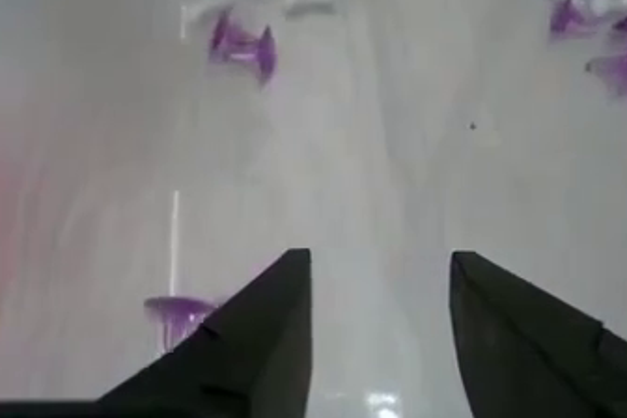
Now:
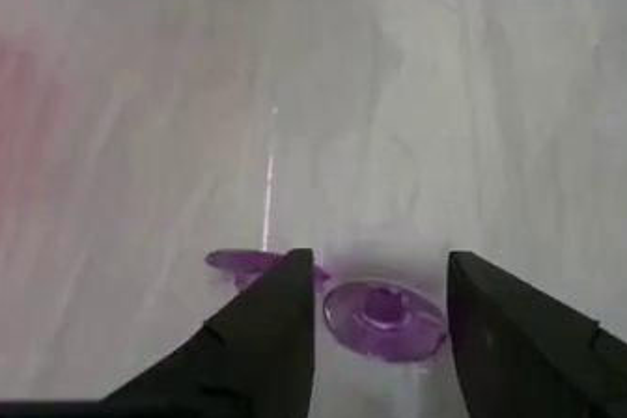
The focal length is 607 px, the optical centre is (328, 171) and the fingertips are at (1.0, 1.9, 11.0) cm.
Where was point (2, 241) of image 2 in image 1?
[8, 305]
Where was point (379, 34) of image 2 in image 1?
[245, 145]
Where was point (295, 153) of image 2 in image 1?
[197, 230]
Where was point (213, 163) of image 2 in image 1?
[144, 241]
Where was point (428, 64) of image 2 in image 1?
[275, 163]
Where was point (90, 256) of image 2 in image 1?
[68, 311]
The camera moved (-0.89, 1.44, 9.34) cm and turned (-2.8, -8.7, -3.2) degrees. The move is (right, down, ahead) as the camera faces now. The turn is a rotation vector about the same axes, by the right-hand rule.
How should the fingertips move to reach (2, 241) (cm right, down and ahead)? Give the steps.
Match in image 1: (8, 305)
Lens distortion: small
Without the rotation = (8, 305) rotated by (2.8, 8.7, 3.2) degrees = (114, 252)
Shift in x = 114 − 2 = 112 px
Pixels from centre = 114 − 328 = -214 px
Depth = (focal length × move right − pixels from centre × move ahead) / shift = (607 × (-0.89) − (-214) × 9.34) / 112 = (-540.23 − (-1998.76)) / 112 = 1458.53 / 112 = 13.0 cm
Right of the camera = (x − centre x) × depth / focal length = (2 − 328) × 13.0 / 607 = -7.0 cm
Down from the camera = (y − centre y) × depth / focal length = (241 − 171) × 13.0 / 607 = 1.5 cm
From the fingertips = (right, down, depth) − fingertips = (-7.0, 1.5, 13.0) − (1.0, 1.9, 11.0) = (-8.0, -0.4, 2.0) cm
Would the fingertips close on that exact spot? no
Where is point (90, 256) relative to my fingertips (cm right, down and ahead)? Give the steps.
Match in image 1: (68, 311)
Lens distortion: small
Without the rotation = (68, 311) rotated by (2.8, 8.7, 3.2) degrees = (167, 262)
Shift in x = 167 − 90 = 77 px
Pixels from centre = 167 − 328 = -161 px
Depth = (focal length × move right − pixels from centre × move ahead) / shift = (607 × (-0.89) − (-161) × 9.34) / 77 = (-540.23 − (-1503.74)) / 77 = 963.51 / 77 = 12.5 cm
Right of the camera = (x − centre x) × depth / focal length = (90 − 328) × 12.5 / 607 = -4.9 cm
Down from the camera = (y − centre y) × depth / focal length = (256 − 171) × 12.5 / 607 = 1.8 cm
From the fingertips = (right, down, depth) − fingertips = (-4.9, 1.8, 12.5) − (1.0, 1.9, 11.0) = (-5.9, -0.1, 1.5) cm
Would the fingertips close on that exact spot? no
